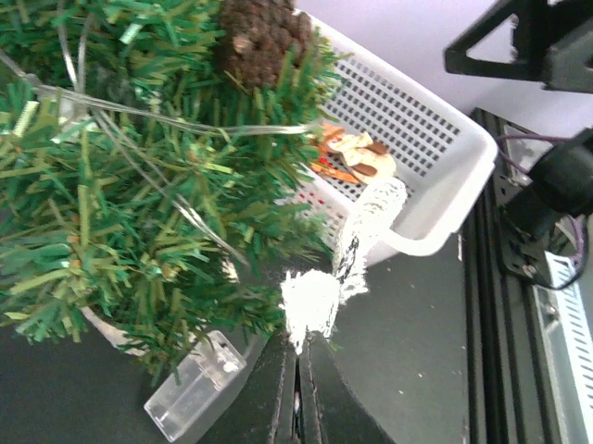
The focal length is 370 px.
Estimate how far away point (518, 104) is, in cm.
70.8
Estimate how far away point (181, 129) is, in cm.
11.6
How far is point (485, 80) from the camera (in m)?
0.69
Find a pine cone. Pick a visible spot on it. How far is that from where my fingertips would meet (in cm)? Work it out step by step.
Where the fingertips would meet: at (300, 350), depth: about 9.6 cm
Pine cone: at (262, 28), depth: about 12.6 cm
Forward = object depth - fingertip depth = 12.6 - 9.6 = 3.0 cm
Right of the fingertips: about -1.3 cm
Down from the fingertips: about -10.2 cm
Straight-line distance = sqrt(forward^2 + right^2 + down^2) = sqrt(3.0^2 + (-1.3)^2 + (-10.2)^2) = 10.7 cm
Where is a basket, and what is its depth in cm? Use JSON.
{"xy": [443, 152], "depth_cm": 47.7}
